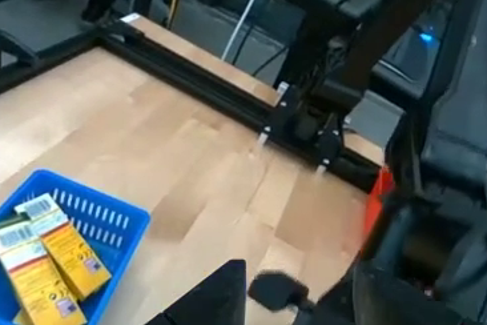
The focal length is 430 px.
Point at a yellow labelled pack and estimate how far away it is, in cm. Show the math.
Position in the image: (87, 275)
Opposite edges: (31, 199), (96, 290)
Span in the image = sqrt((96 - 31)^2 + (290 - 199)^2) = 112 px
Real span ≈ 9.6 cm
Distance from the camera = focal length * real span / span in the image = 430 * 9.6 / 112 = 36.9 cm
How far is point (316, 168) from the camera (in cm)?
70.7
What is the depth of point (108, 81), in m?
0.65
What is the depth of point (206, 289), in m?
0.09
